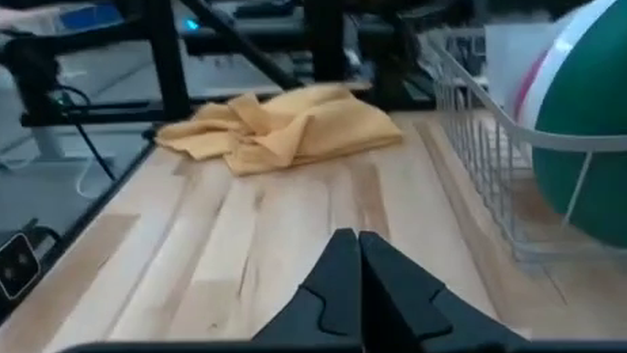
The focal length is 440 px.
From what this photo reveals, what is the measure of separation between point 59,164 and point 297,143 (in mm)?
1968

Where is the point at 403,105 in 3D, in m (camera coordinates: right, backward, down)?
(0.155, -0.750, -0.122)

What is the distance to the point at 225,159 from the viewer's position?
1.984ft

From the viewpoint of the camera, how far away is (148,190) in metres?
0.545

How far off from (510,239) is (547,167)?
0.127m

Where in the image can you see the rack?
(477, 163)

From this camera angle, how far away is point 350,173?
0.561 m

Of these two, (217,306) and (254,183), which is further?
(254,183)

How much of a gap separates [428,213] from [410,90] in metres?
0.340

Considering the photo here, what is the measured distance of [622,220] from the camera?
1.018 feet

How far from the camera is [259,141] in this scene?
1.846ft

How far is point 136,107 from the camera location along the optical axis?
0.792 metres

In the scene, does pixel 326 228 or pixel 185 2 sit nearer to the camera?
pixel 326 228

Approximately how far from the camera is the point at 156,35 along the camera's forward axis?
2.338 feet

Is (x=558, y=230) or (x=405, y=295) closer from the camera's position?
(x=405, y=295)

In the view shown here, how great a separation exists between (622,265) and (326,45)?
82.5 cm

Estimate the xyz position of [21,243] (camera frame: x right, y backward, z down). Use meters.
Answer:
(-0.250, -0.380, 0.057)

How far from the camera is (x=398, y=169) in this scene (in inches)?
22.11
